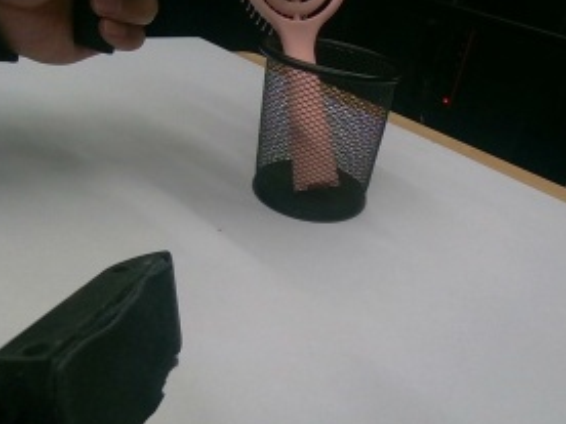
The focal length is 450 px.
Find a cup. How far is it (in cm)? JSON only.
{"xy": [327, 99], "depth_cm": 25.4}
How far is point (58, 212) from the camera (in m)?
0.251
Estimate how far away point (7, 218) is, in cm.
23.8
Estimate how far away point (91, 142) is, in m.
0.326
